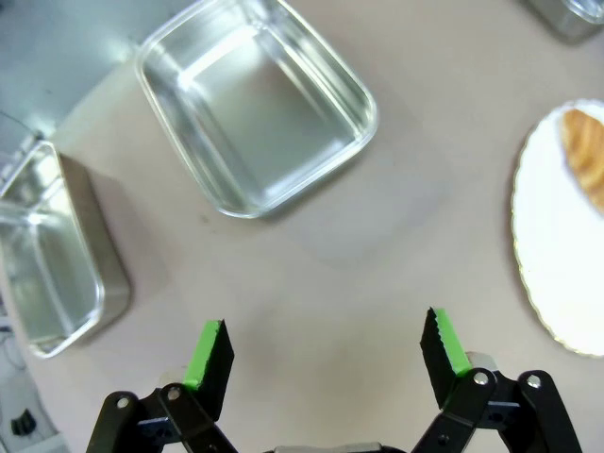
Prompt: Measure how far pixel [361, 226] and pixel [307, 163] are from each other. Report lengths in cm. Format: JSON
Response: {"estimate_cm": 6.5}

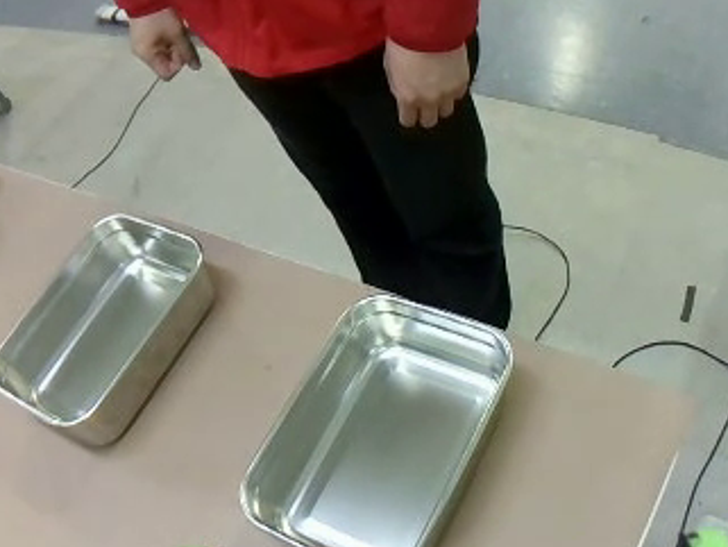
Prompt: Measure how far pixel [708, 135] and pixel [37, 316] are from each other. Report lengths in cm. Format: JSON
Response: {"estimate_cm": 165.7}

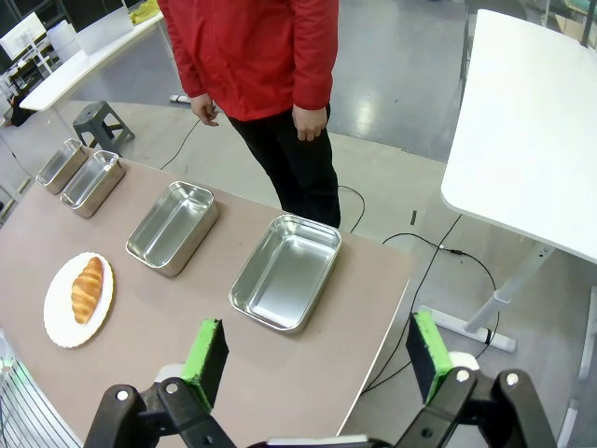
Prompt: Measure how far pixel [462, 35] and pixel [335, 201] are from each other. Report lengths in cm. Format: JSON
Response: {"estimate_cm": 251.5}

